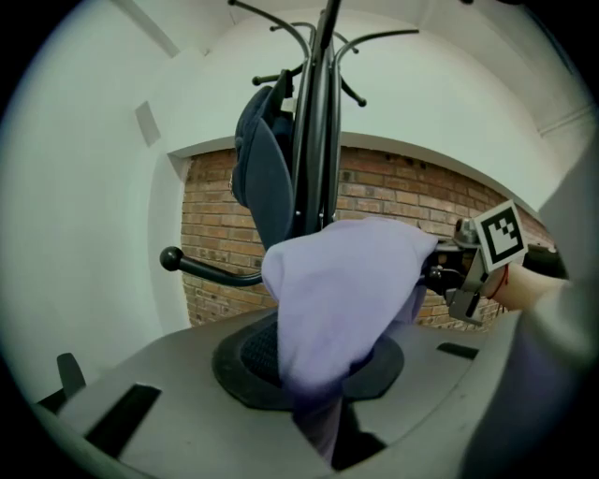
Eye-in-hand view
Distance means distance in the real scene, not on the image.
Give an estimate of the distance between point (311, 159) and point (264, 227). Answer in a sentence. A string stretched from point (311, 159) to point (264, 227) would measure 87 mm.
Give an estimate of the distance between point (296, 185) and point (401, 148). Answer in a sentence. A string stretched from point (296, 185) to point (401, 148) would measure 547 mm.
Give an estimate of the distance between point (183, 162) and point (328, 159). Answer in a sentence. A string stretched from point (183, 162) to point (328, 159) would measure 901 mm.
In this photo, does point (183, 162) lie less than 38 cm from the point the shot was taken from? No
